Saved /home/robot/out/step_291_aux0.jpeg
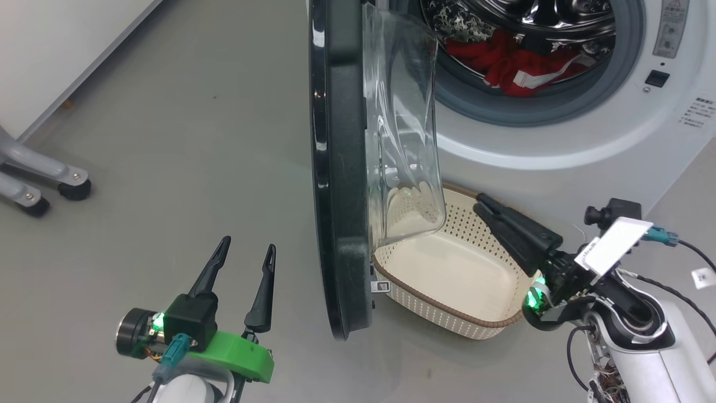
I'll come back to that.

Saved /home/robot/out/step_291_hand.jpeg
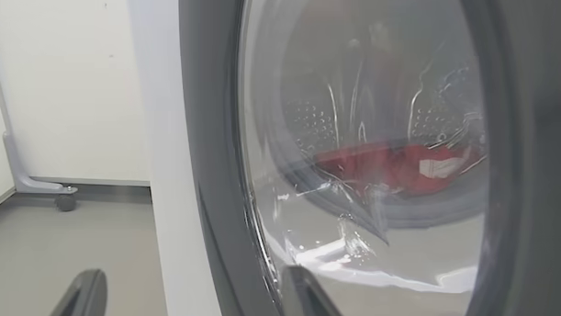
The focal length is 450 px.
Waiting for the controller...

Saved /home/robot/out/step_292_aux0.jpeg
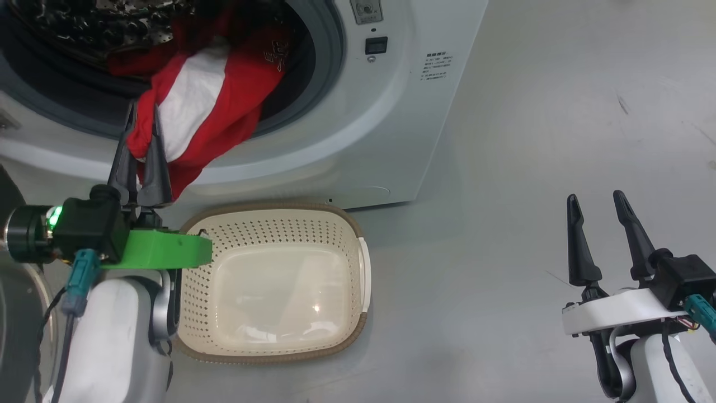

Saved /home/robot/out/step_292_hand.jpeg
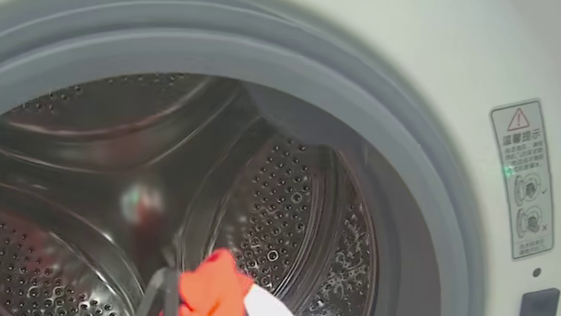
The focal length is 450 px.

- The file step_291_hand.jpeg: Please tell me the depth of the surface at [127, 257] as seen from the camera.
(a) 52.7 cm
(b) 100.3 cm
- b
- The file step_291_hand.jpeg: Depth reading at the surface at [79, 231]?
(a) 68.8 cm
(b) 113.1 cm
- b
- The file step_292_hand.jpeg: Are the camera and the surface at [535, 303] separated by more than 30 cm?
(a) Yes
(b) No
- b
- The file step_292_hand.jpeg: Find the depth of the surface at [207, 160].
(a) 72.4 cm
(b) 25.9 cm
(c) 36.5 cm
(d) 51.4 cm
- d
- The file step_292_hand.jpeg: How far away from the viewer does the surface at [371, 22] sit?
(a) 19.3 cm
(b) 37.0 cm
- a
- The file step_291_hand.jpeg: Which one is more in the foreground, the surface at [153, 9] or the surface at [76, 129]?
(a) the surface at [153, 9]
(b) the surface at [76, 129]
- a
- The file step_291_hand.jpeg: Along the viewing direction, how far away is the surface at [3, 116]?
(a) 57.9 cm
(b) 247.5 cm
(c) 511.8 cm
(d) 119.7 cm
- d
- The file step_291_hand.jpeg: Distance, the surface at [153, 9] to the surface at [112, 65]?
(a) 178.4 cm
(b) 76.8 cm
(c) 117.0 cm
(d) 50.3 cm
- b
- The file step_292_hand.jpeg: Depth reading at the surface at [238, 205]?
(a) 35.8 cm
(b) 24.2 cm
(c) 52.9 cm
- c
